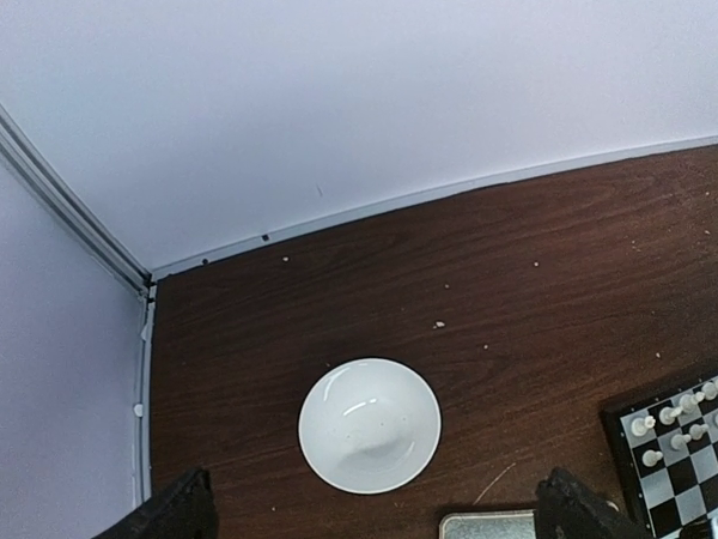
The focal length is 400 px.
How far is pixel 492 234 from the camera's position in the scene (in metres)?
0.478

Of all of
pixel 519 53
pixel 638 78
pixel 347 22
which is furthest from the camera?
pixel 638 78

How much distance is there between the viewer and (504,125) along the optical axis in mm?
479

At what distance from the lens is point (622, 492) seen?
0.930 ft

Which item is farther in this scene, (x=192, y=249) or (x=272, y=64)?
(x=192, y=249)

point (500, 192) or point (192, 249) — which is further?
point (192, 249)

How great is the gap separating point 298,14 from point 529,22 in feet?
0.826

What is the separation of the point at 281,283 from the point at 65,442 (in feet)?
1.063

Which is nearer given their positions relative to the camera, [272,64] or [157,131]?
[272,64]

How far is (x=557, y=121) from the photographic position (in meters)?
0.482

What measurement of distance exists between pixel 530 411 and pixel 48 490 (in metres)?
0.487

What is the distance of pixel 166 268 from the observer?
561mm

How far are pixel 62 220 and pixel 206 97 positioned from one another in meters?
0.252

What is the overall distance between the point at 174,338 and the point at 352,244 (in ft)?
0.860

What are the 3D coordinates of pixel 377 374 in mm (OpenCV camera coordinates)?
(16, 93, 351)

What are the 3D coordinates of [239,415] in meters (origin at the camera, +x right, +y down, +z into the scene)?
(-0.131, 0.157, 0.408)

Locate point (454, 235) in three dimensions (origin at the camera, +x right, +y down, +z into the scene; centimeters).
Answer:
(11.7, -4.3, 48.8)

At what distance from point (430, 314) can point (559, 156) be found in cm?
32.3

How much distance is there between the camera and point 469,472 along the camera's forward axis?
333mm

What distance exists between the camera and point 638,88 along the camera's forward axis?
44.5 cm

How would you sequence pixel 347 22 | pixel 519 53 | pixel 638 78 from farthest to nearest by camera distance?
pixel 638 78
pixel 519 53
pixel 347 22

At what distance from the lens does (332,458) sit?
33.2cm

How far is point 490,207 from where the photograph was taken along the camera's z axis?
50.2 centimetres
